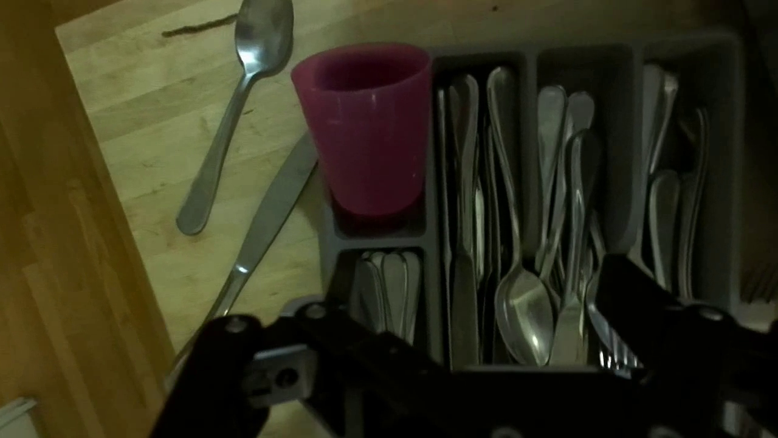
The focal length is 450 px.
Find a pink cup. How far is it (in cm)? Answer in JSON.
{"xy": [385, 116], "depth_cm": 21.7}
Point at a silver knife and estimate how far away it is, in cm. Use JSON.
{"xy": [293, 175], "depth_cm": 32.4}
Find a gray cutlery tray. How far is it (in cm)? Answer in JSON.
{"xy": [598, 69], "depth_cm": 28.7}
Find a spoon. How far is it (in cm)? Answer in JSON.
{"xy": [268, 53], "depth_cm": 31.0}
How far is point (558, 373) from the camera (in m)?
0.10
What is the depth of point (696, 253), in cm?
29.5
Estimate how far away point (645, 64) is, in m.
0.28
